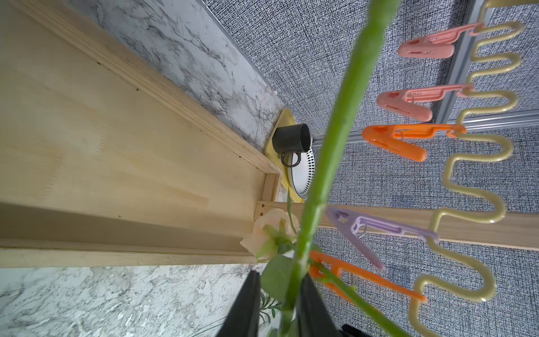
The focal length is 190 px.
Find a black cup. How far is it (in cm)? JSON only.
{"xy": [290, 139], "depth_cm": 53.9}
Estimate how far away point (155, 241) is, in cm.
30.0
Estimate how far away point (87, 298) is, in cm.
23.5
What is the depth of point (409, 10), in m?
0.376
